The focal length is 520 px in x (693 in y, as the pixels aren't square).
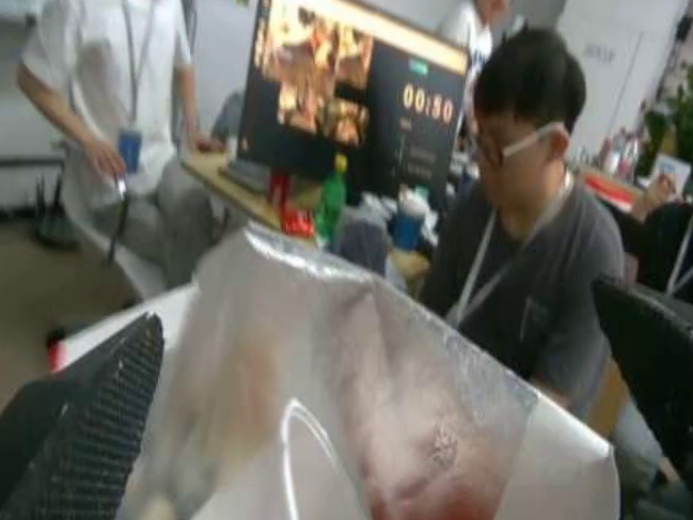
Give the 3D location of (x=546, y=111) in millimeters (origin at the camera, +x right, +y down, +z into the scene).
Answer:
(263, -147, 697)

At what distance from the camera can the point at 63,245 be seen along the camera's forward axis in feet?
6.914

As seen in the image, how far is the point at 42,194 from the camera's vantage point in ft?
7.143

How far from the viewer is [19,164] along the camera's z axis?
2072 millimetres

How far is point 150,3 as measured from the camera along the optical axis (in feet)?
4.721

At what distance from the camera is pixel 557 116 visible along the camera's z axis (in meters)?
0.708

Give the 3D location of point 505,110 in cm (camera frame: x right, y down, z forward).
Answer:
(21.3, -15.0, 70.7)

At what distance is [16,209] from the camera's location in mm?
2116

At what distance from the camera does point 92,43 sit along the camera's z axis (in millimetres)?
1361

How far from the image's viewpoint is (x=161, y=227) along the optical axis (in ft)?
5.286

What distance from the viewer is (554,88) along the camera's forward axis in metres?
0.692
